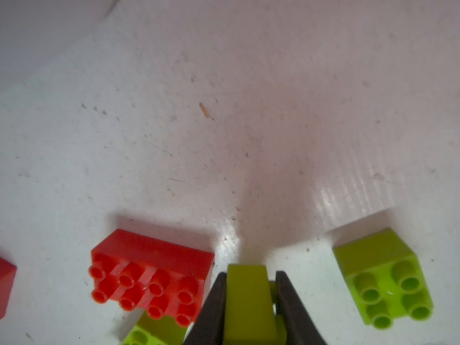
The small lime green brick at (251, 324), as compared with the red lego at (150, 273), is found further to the right in the image.
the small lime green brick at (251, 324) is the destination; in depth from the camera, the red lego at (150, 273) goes closer
